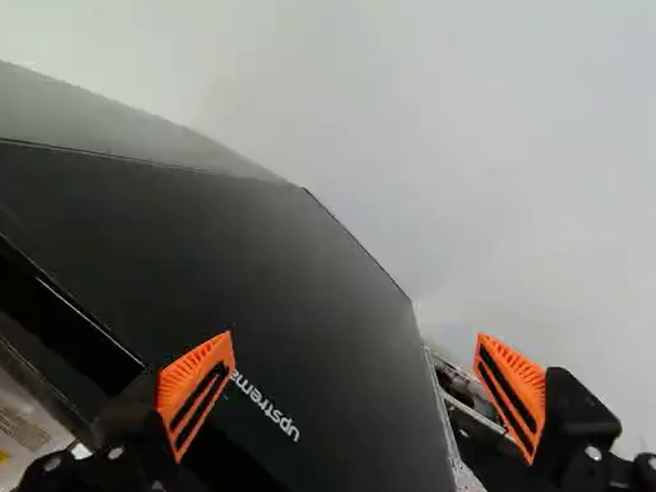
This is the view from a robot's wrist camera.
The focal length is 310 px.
I want to know how far the spot at (484, 340) is from the camera. Give it in cm. Round it. Answer: 16 centimetres
Please report the distance between the lens and the spot at (451, 342). Give it in cm. Round it. Answer: 90 centimetres
What's the 3D distance the spot at (638, 284) to the spot at (484, 340)? Give it in cm. Round it. Answer: 100 centimetres
Using depth, how far is the spot at (615, 253) from the spot at (468, 128)? Give it in cm. Round it. Answer: 53 centimetres
What's the distance to the spot at (468, 128) from the camera position? Give it in cm. Round it. Answer: 82 centimetres
i need the depth for the spot at (638, 284)
Give it in cm. Round it. Answer: 78 centimetres
